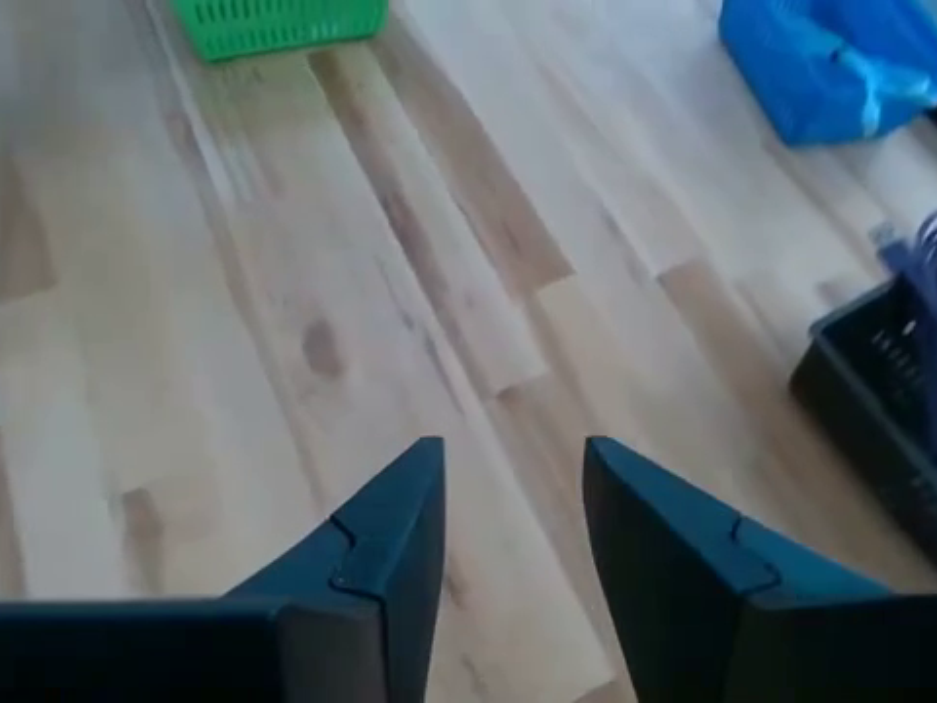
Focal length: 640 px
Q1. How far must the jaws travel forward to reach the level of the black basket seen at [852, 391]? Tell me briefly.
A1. Roughly 186 mm ahead of the tips.

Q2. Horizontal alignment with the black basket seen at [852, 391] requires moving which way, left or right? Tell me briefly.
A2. Right.

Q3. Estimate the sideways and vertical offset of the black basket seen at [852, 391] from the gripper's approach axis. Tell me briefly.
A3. Move 179 mm right and 70 mm down.

